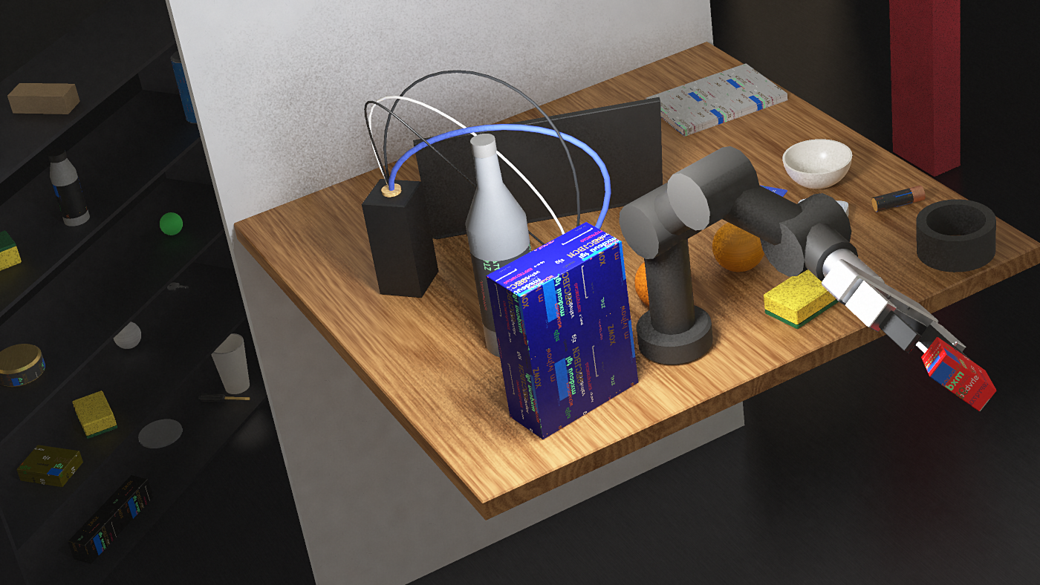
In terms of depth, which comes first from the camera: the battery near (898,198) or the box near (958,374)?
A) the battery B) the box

B) the box

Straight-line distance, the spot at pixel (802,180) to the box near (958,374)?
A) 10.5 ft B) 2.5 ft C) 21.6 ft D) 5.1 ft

B) 2.5 ft

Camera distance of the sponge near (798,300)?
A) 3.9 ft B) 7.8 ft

B) 7.8 ft

